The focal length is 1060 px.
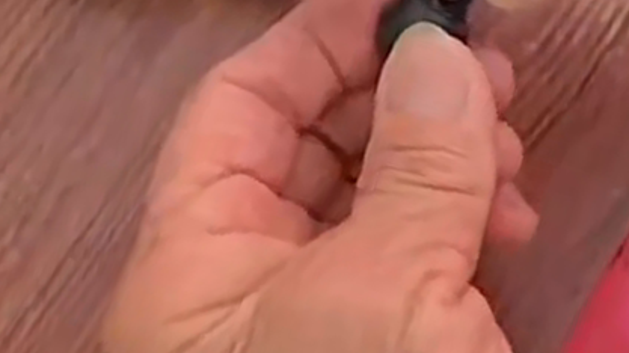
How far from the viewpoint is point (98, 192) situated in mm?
269

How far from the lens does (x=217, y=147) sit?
180 mm

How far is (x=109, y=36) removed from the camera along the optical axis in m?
0.283

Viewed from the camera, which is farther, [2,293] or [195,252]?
[2,293]

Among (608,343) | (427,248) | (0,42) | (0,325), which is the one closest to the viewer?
(427,248)

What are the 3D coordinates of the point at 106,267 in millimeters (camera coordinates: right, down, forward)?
(-50, 22, 262)

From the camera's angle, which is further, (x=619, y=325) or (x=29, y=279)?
(x=619, y=325)

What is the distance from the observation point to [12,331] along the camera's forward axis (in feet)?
0.850

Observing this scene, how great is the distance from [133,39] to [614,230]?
0.435 feet

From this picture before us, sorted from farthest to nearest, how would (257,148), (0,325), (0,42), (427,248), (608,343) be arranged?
(608,343) > (0,42) > (0,325) > (257,148) > (427,248)

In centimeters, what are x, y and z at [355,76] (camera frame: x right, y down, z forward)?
(0.8, -1.9, 19.6)

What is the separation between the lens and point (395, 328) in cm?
14.9

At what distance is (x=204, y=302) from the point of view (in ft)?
0.530

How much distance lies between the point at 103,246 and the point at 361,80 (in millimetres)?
96

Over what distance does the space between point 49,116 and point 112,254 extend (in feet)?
0.135

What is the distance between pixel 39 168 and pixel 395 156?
12.6 cm

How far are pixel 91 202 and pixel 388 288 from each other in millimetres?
133

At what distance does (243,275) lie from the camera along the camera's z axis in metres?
0.165

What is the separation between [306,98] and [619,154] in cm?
10.1

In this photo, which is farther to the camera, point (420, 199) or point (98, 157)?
point (98, 157)

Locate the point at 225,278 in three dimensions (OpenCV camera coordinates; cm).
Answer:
(-1.3, 1.5, 16.4)

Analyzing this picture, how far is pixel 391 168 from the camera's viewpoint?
0.175 meters

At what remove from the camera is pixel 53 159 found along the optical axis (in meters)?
0.273
